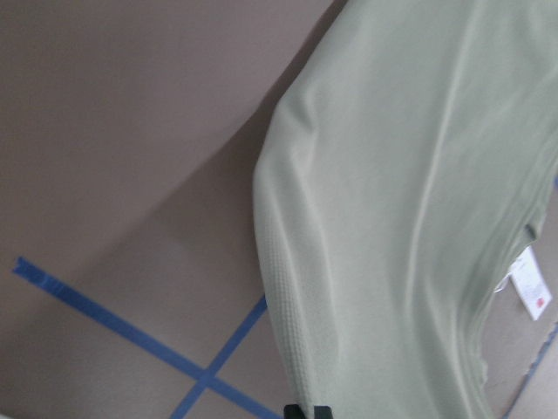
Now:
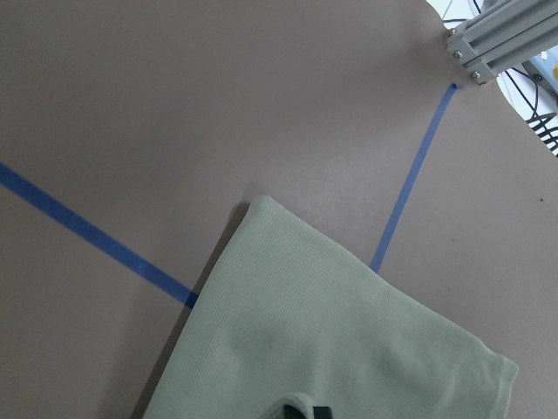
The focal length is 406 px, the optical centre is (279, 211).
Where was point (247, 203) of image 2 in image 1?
out of view
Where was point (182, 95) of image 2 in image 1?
out of view
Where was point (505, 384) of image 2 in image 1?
out of view
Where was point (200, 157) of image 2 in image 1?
out of view
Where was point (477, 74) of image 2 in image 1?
out of view
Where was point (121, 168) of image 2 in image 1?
out of view
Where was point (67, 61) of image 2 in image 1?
out of view
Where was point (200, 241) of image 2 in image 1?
out of view
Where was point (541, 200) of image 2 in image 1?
out of view
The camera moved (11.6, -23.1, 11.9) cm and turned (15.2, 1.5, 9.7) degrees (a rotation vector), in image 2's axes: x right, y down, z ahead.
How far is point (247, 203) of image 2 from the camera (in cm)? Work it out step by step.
Same point in image 1: out of view, so can't triangulate
Depth by eye ≈ 30.7 cm
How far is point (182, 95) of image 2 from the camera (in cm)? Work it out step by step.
Same point in image 1: out of view, so can't triangulate
Depth by eye ≈ 29.8 cm
